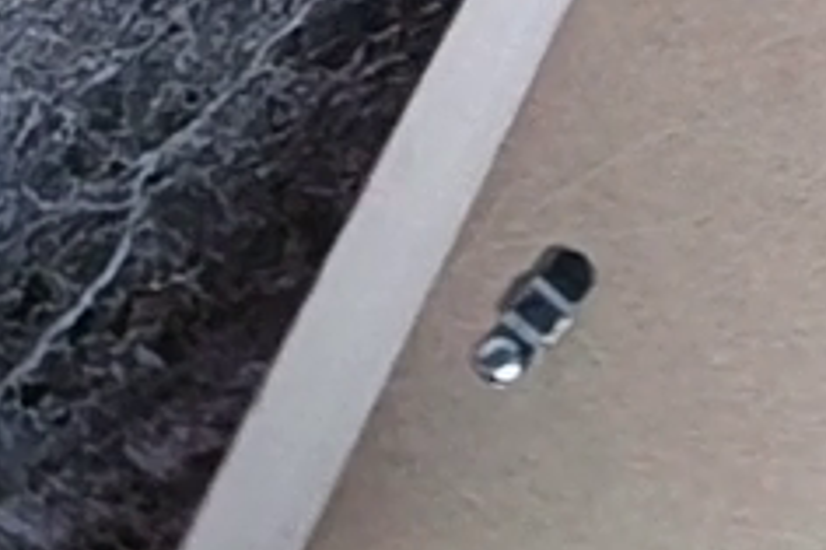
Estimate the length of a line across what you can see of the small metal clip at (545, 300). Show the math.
Actual span ≈ 2.5 cm
Opposite edges: (477, 373), (587, 256)
Apparent span = √((587 − 477)² + (373 − 256)²) = 161 px
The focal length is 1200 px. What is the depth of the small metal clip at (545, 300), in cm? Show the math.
Distance = focal length × actual span ÷ apparent span = 1200 × 2.5 ÷ 161 = 18.6 cm
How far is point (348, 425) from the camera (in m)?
0.166
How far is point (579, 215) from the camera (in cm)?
17.9
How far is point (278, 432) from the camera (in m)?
0.163
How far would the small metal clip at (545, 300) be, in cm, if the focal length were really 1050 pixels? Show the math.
Distance = focal length × actual span ÷ apparent span = 1050 × 2.5 ÷ 161 = 16.3 cm
